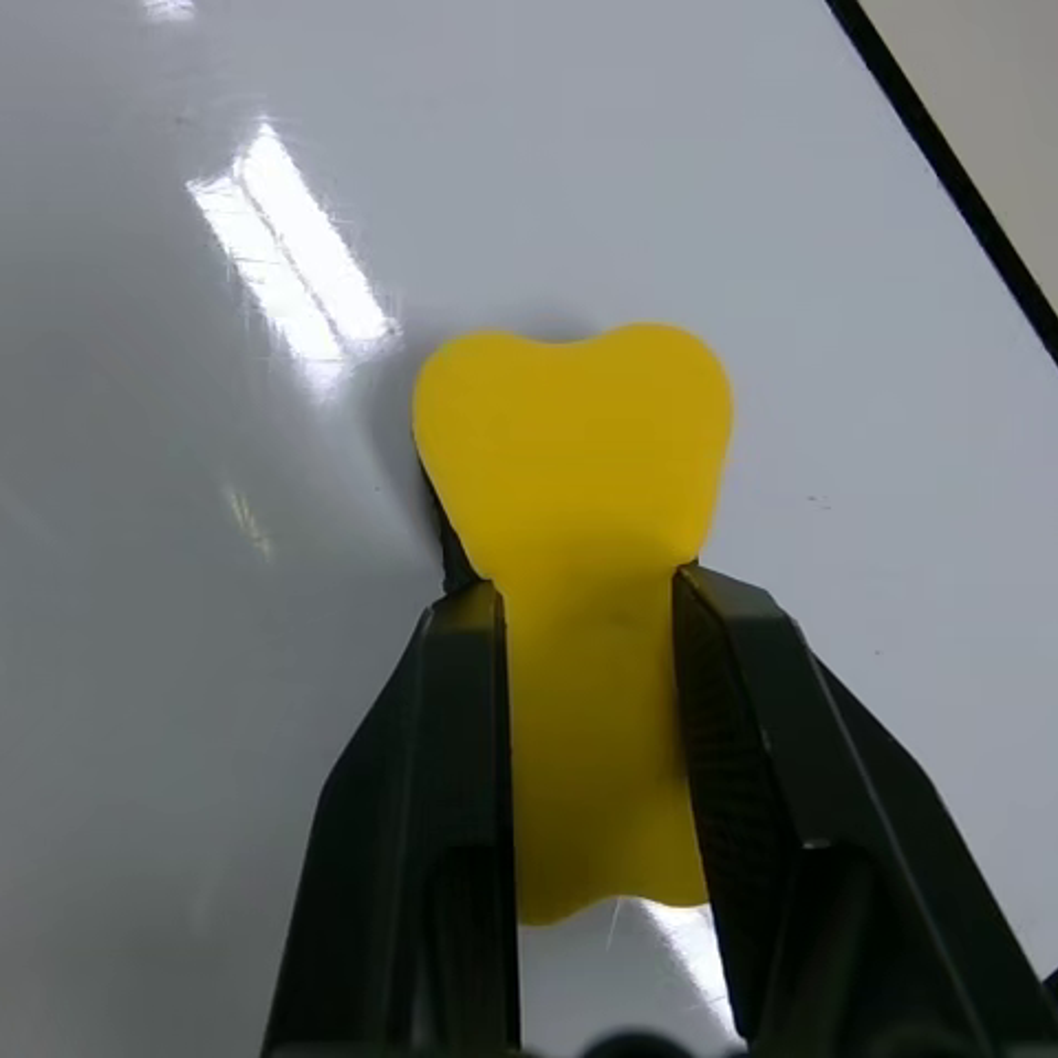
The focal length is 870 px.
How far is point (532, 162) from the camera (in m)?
0.12
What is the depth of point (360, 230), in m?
0.11
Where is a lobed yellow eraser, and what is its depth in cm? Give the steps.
Location: (574, 472)
Edges: (568, 341), (599, 903)
Size in the image = sqrt((599 - 568)^2 + (903 - 341)^2) = 563 px
Actual size ≈ 6.2 cm
Distance from the camera = focal length * actual size / size in the image = 870 * 6.2 / 563 = 9.6 cm
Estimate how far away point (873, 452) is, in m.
0.12
